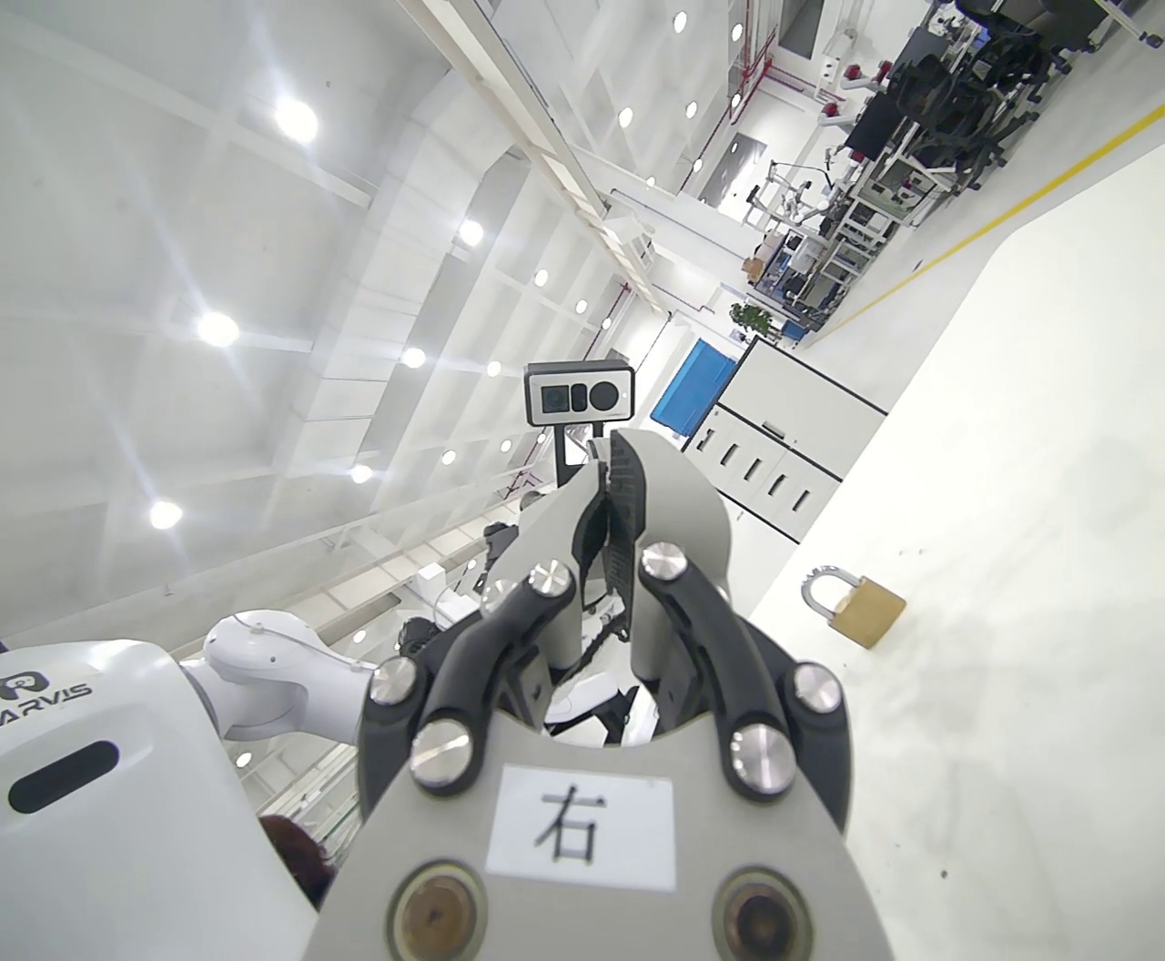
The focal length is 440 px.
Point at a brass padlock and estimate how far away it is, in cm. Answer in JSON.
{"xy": [867, 612], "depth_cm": 30.6}
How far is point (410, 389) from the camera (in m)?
4.93
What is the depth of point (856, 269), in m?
5.56
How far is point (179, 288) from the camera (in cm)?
264.1
